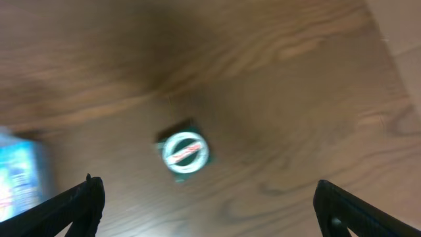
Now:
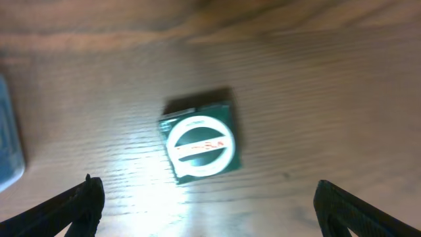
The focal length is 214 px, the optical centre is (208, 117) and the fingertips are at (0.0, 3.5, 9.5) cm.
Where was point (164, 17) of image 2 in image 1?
[141, 88]
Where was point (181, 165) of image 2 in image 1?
[176, 167]
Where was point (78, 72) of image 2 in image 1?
[96, 130]
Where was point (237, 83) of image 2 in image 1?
[196, 114]
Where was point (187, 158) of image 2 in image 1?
[180, 161]
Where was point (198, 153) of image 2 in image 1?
[185, 156]
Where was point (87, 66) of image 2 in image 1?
[100, 125]
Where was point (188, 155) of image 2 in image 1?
[179, 159]
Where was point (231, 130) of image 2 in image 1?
[201, 137]
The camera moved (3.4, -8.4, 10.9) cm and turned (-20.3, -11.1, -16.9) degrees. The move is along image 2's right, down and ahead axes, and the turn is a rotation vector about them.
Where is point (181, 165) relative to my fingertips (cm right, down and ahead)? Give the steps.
Match in image 1: (176, 167)
Lens distortion: small
Corrected for the turn = (176, 167) rotated by (20.3, 11.1, 16.9) degrees = (216, 86)
Disparity in y = 86 − 165 = -79 px
Pixels from centre = 86 − 117 = -31 px
Depth = (focal length × move down − pixels from centre × move ahead) / disparity = (214 × (-8.4) − (-31) × 10.9) / (-79) = (-1797.6 − (-337.9)) / (-79) = -1459.7 / (-79) = 18.5 cm
Right of the camera = (x − centre x) × depth / focal length = (181 − 208) × 18.5 / 214 = -2.3 cm
Down from the camera = (y − centre y) × depth / focal length = (165 − 117) × 18.5 / 214 = 4.1 cm
From the fingertips = (right, down, depth) − fingertips = (-2.3, 4.1, 18.5) − (0.0, 3.5, 9.5) = (-2.3, 0.6, 9.0) cm
Between the fingers? no
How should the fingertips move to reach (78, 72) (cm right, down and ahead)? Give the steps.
Match in image 1: (96, 130)
Lens distortion: small
Corrected for the turn = (96, 130) rotated by (20.3, 11.1, 16.9) degrees = (151, 28)
Disparity in x = 151 − 78 = 73 px
Pixels from centre = 151 − 208 = -57 px
Depth = (focal length × move right − pixels from centre × move ahead) / disparity = (214 × 3.4 − (-57) × 10.9) / 73 = (727.6 − (-621.3)) / 73 = 1348.9 / 73 = 18.5 cm
Right of the camera = (x − centre x) × depth / focal length = (78 − 208) × 18.5 / 214 = -11.2 cm
Down from the camera = (y − centre y) × depth / focal length = (72 − 117) × 18.5 / 214 = -3.9 cm
From the fingertips = (right, down, depth) − fingertips = (-11.2, -3.9, 18.5) − (0.0, 3.5, 9.5) = (-11.2, -7.4, 9.0) cm
Between the fingers? no
